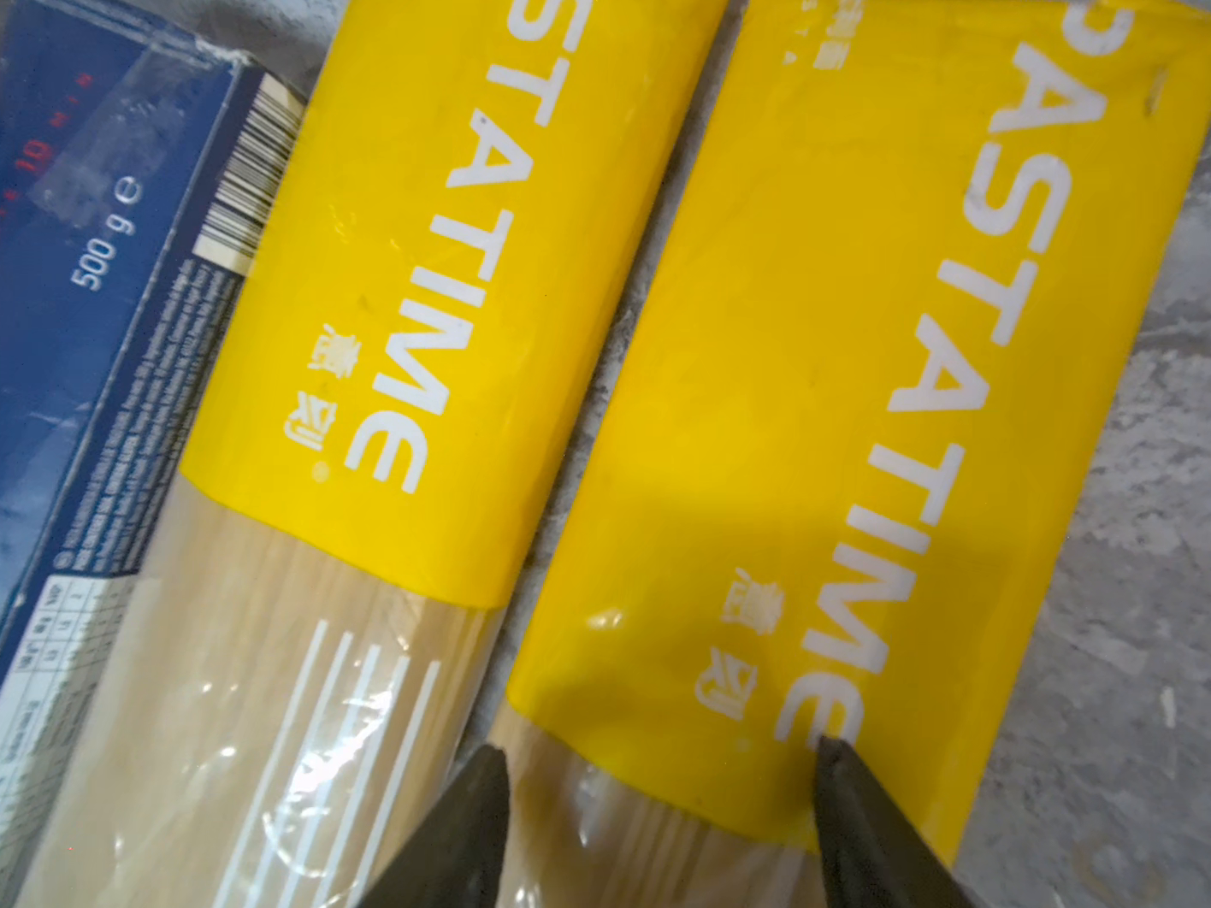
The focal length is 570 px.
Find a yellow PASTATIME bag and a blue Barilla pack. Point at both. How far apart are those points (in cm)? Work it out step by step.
Yellow PASTATIME bag: pixel (513, 64), depth ≈ 11.0 cm
Blue Barilla pack: pixel (74, 268), depth ≈ 11.6 cm
Offset in the image plane ≈ 9.7 cm
Depth offset = 11.6 - 11.0 = 0.6 cm
Distance = √(offset in the image plane² + depth offset²) = √(9.7² + 0.6²) = 9.7 cm
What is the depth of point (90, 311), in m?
0.116
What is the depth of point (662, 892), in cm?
9.3
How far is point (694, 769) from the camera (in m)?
0.092
